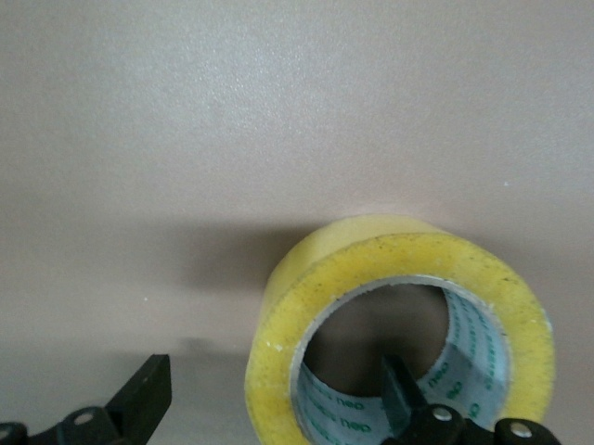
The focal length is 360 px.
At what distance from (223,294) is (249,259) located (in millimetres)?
21

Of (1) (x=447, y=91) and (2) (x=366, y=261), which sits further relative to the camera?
(1) (x=447, y=91)

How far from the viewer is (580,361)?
0.177m

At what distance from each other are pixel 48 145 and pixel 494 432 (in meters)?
0.194

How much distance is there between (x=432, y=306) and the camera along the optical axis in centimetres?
17.0

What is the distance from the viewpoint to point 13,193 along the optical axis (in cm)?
15.5

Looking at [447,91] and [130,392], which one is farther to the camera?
[447,91]

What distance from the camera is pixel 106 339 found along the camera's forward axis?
16.7 centimetres

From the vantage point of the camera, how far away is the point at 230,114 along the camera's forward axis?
6.02 inches

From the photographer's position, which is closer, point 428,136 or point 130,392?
point 130,392

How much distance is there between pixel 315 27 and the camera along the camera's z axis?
0.148 meters

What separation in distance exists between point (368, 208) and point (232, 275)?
0.069 meters

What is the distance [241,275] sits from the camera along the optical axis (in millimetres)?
164

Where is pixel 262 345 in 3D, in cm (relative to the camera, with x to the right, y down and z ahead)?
(-1.3, 4.0, 12.2)

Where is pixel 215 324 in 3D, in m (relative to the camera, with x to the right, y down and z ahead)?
(-0.039, 0.046, 0.168)

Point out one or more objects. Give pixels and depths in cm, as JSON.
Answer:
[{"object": "tape", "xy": [305, 307], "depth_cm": 11.8}]

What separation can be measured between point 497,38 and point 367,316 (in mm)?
134

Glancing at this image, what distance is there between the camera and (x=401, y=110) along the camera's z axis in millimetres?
155
